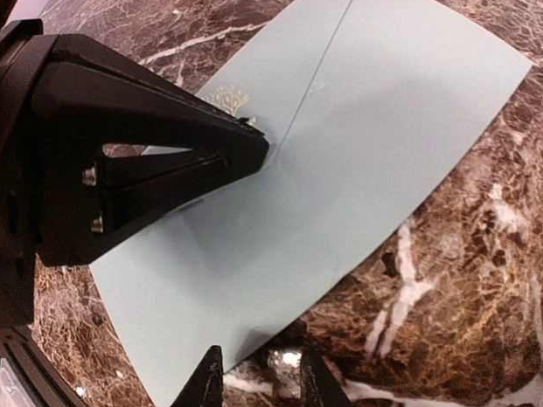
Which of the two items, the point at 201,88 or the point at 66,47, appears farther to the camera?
the point at 201,88

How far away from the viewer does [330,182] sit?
0.11m

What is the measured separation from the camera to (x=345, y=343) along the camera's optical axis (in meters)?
0.09

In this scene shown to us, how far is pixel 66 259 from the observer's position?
0.267 feet

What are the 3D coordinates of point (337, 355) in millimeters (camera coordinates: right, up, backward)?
(23, -52, -93)

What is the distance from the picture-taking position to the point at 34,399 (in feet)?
0.48

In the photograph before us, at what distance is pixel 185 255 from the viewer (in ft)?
0.40

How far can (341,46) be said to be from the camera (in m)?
0.12

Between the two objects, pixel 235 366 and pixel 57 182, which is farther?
pixel 235 366

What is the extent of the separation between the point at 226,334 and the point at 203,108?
0.08 metres

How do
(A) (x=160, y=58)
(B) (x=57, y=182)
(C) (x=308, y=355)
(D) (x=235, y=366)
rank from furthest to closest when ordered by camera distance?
(A) (x=160, y=58) → (D) (x=235, y=366) → (C) (x=308, y=355) → (B) (x=57, y=182)

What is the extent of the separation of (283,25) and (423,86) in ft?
0.25

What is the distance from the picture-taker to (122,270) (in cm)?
13.4

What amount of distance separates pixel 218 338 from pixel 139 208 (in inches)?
2.31

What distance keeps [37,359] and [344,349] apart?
21.5 centimetres

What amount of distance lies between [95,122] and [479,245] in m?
0.12

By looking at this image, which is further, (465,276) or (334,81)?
(334,81)

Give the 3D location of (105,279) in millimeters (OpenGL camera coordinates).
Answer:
(-87, -40, -138)

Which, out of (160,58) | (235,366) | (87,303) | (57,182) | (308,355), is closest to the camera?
(57,182)

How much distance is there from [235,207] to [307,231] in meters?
0.03

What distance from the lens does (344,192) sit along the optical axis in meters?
0.10

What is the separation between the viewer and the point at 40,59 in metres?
0.05

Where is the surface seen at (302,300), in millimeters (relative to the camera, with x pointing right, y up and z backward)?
(11, -34, -101)
